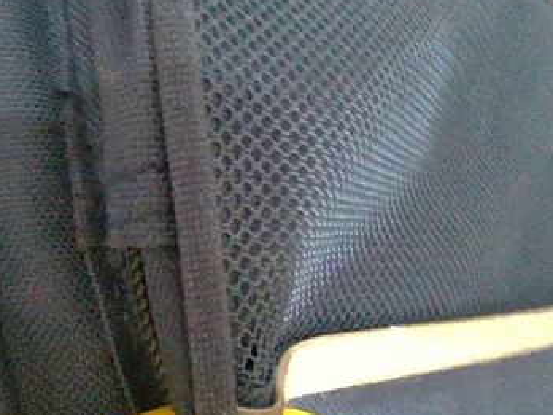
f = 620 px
1. Report the depth value at the spot at pixel <113, 294>.
8.8 centimetres, roughly.
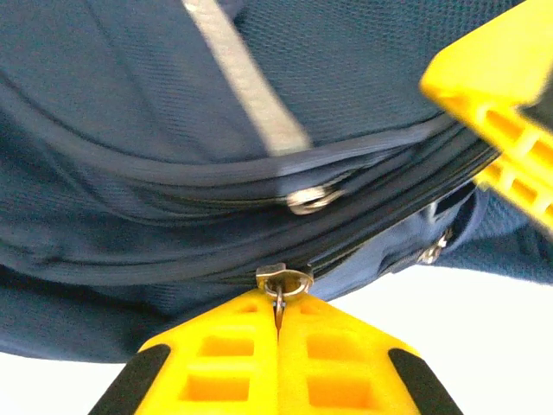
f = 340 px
2. Report the depth value at the spot at pixel <540, 211>.
9.8 centimetres, roughly.
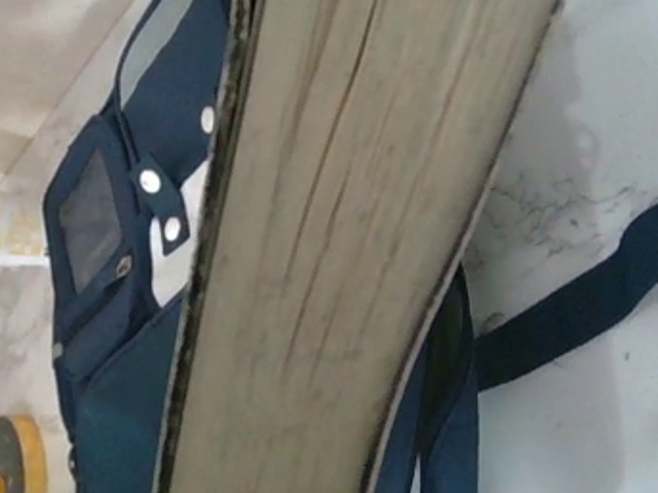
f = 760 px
3. Report the depth value at the spot at pixel <649, 267>.
27.6 centimetres, roughly.
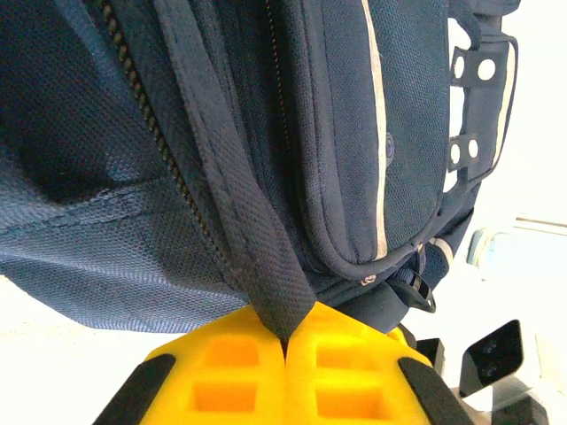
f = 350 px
4. Report the depth value at the spot at pixel <539, 385>.
15.7 centimetres, roughly.
